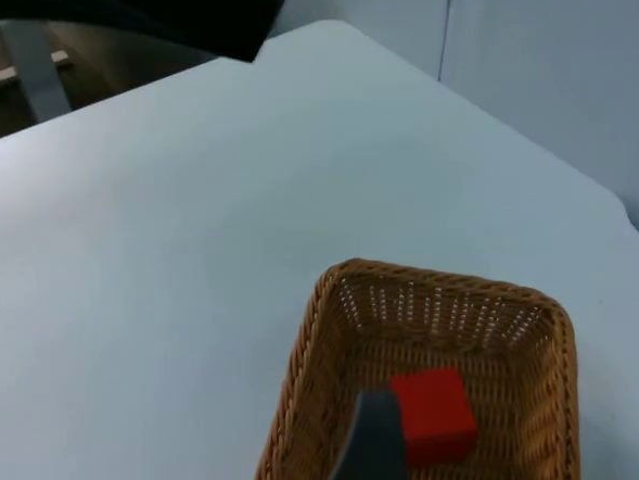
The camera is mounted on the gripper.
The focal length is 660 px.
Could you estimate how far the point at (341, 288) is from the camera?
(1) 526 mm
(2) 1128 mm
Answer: (1) 526 mm
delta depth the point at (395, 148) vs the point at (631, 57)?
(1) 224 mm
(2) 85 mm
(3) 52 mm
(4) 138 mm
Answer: (4) 138 mm
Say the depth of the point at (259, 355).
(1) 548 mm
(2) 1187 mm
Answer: (1) 548 mm
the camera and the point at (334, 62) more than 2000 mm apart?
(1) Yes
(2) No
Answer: (2) No
